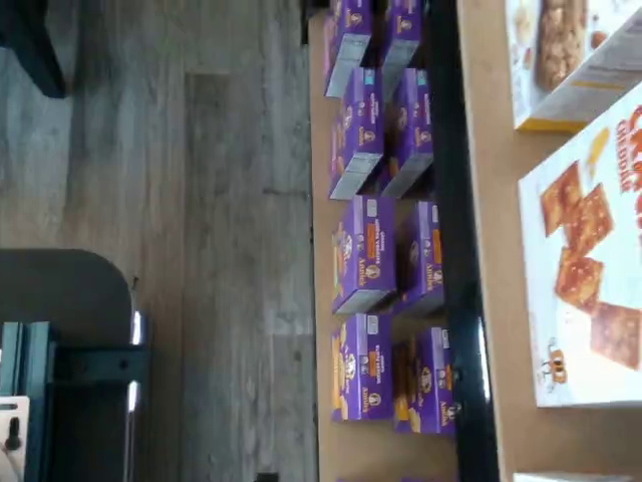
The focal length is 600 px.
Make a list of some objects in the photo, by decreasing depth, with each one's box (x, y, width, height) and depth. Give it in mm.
- purple snack box: [325, 0, 47, 97]; 940 mm
- purple snack box: [382, 0, 40, 102]; 928 mm
- purple snack box: [378, 68, 55, 130]; 903 mm
- purple snack box: [329, 67, 55, 133]; 878 mm
- purple snack box: [392, 201, 52, 115]; 862 mm
- purple snack box: [332, 195, 64, 118]; 838 mm
- purple snack box: [410, 327, 44, 108]; 808 mm
- purple snack box: [332, 313, 61, 108]; 799 mm
- white cereal box: [506, 0, 136, 133]; 335 mm
- white cereal box: [519, 83, 123, 324]; 311 mm

